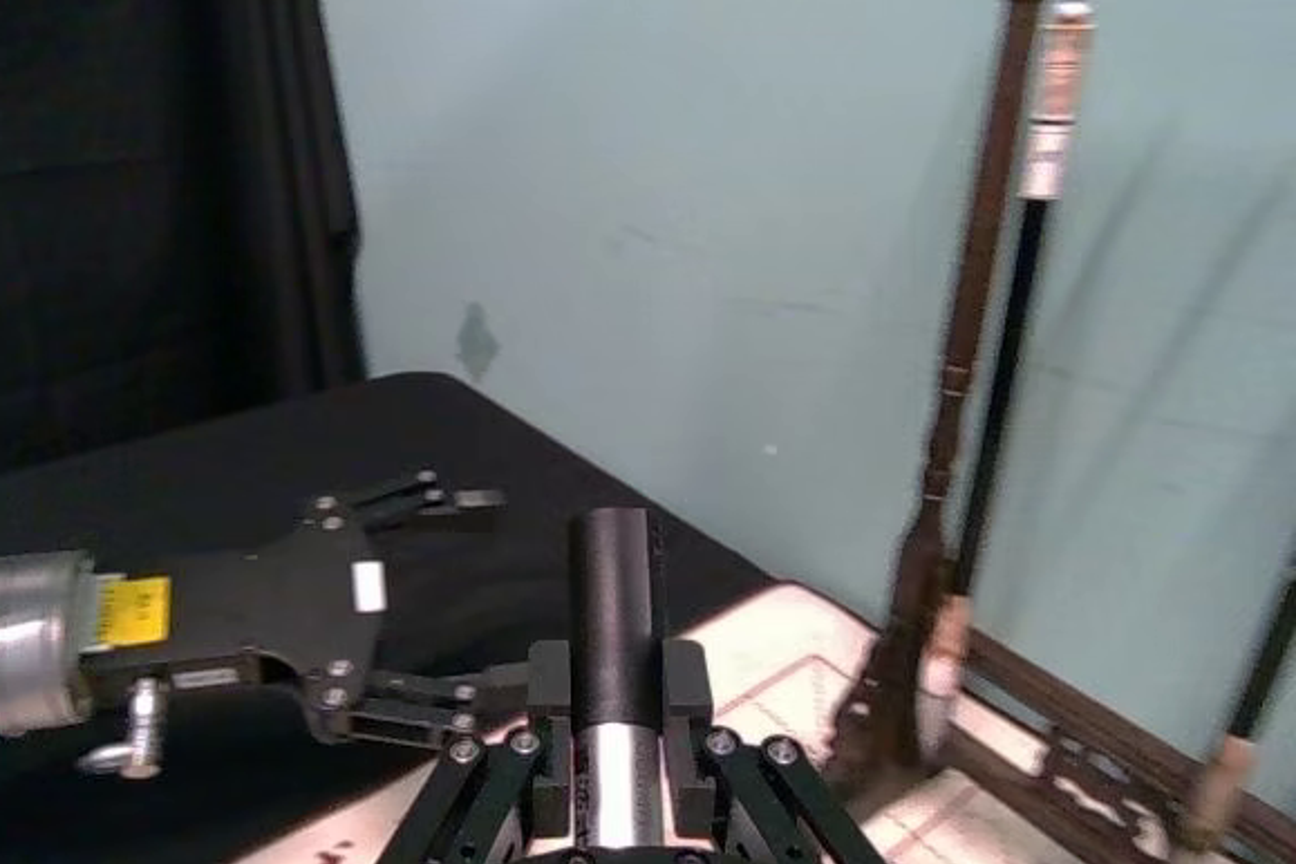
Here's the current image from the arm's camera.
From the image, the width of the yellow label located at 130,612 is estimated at 2.1 centimeters.
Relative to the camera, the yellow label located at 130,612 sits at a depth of 28.2 centimeters.
